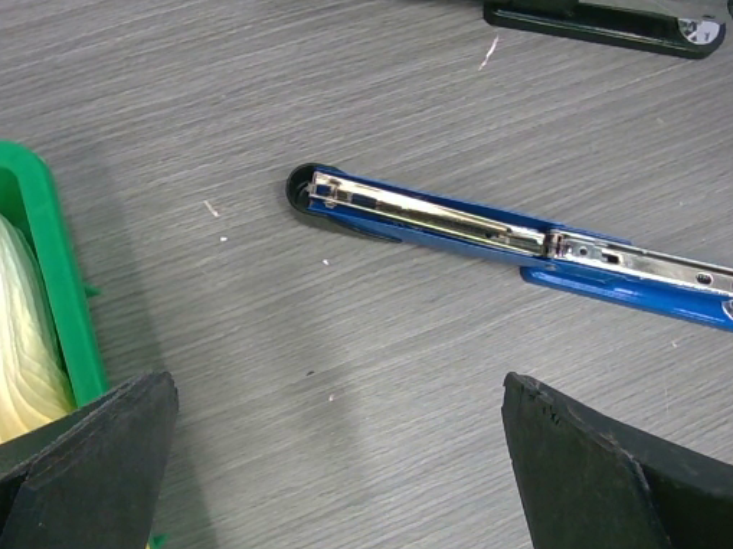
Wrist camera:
Query: Determine whether the stapler near <647, 10> is within 600 millimeters of the end-effector fingertips. True or false?
Result: True.
